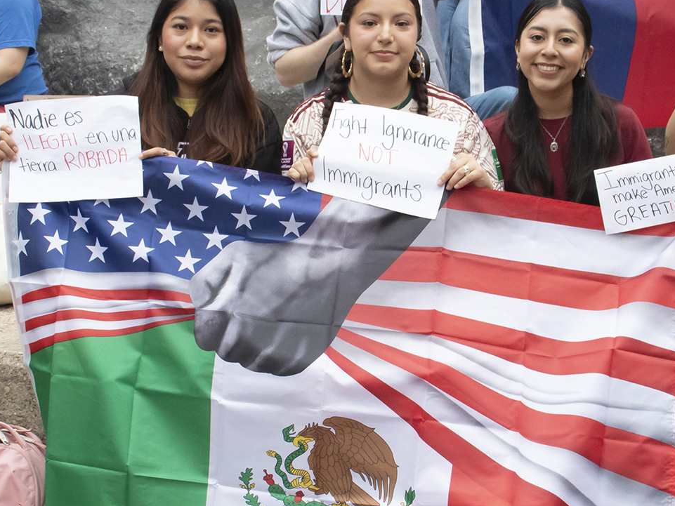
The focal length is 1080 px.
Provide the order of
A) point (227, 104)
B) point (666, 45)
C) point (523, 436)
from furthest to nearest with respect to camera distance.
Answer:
point (666, 45) → point (227, 104) → point (523, 436)

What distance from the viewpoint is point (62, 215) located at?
10.1ft

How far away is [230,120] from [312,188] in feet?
1.72

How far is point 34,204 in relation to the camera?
309cm

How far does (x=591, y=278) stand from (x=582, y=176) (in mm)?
318

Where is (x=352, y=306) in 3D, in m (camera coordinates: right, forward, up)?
(0.04, 2.94, -0.14)

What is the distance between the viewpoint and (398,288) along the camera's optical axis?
2.94 metres

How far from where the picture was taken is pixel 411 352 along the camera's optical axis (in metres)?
2.91

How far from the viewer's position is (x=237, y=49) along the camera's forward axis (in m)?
3.41

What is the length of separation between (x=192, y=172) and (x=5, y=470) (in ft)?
3.13

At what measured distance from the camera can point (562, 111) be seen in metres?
3.19

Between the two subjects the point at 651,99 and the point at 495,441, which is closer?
the point at 495,441

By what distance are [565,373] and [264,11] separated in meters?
3.03

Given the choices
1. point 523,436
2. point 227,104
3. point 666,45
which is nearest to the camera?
point 523,436

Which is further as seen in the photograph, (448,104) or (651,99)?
(651,99)

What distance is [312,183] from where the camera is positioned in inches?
116

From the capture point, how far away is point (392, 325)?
9.62 ft

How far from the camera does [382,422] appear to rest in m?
2.89

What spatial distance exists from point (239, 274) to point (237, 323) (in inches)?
5.4

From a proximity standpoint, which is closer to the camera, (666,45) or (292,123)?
(292,123)

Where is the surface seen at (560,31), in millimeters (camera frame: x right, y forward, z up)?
(647, 3063, 641)

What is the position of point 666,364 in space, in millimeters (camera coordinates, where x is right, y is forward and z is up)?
(872, 2838, -296)

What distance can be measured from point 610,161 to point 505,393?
2.48 feet
